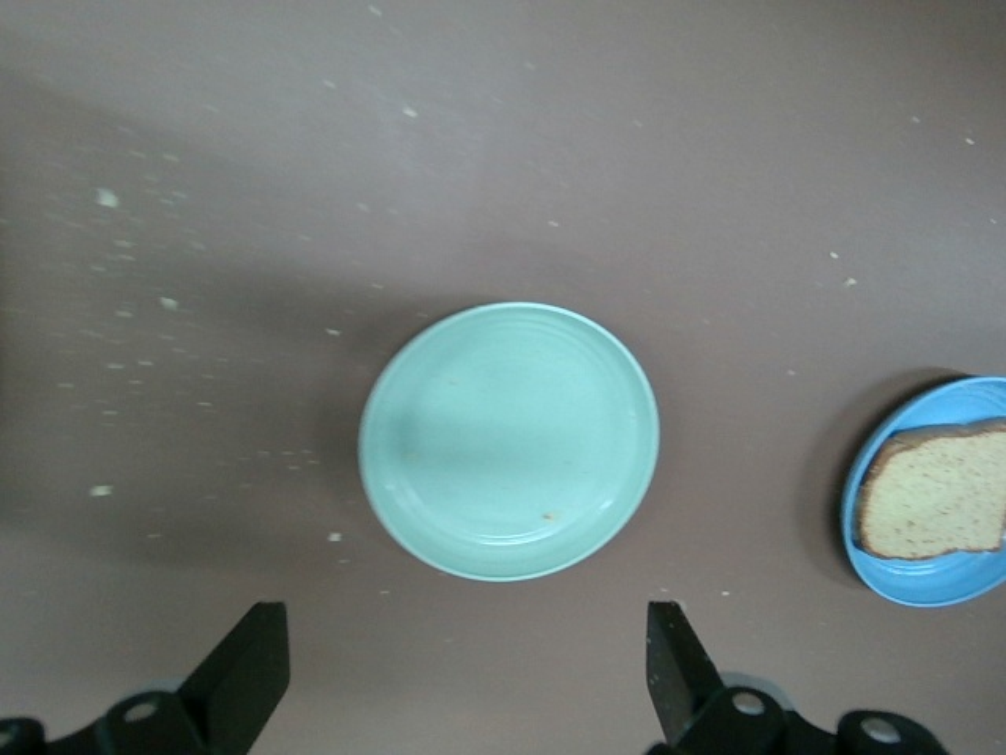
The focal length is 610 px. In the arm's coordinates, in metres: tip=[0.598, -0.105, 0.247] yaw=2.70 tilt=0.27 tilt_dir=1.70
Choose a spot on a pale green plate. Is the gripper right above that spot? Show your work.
Pale green plate: at (511, 428)
Where the gripper would land: (435, 365)
Gap right in the image ≈ 0.050 m
Gap up in the image ≈ -0.049 m
Image right, in the arm's axes = (cos(yaw), sin(yaw)) = (cos(2.70), sin(2.70)) = (-0.904, 0.427)
Image up, in the arm's axes = (-sin(yaw), cos(yaw)) = (-0.427, -0.904)
Move = gap right · image right + gap up · image up = 0.050 · (-0.904, 0.427) + (-0.049) · (-0.427, -0.904) = (-0.024, 0.066) m
Goal = tip + move = (0.598, -0.105) + (-0.024, 0.066) = (0.574, -0.039) m
Length of the move = √((-0.024)² + 0.066²) = 0.070 m
Lined up (within 0.02 m)? 0.070 ≥ 0.02, so no
